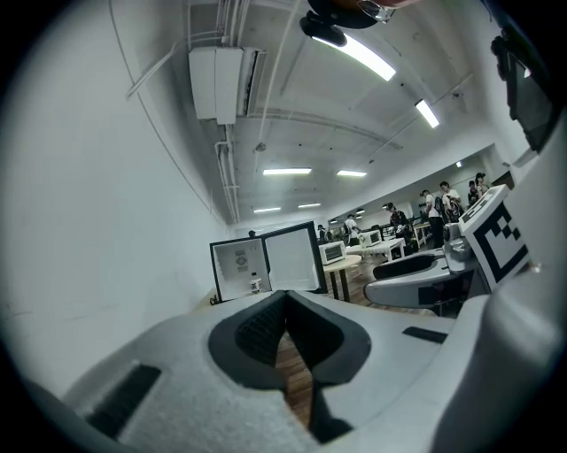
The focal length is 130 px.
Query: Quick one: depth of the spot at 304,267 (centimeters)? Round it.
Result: The spot at 304,267 sits about 83 centimeters away.
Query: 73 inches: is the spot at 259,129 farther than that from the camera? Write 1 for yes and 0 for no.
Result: 1
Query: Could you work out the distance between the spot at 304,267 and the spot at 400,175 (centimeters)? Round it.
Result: Straight line: 612 centimeters.
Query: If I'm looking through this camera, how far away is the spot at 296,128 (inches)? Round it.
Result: About 110 inches.
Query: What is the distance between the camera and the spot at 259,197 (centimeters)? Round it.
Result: 584 centimeters or so.
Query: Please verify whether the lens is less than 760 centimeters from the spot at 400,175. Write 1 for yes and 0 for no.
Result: 1
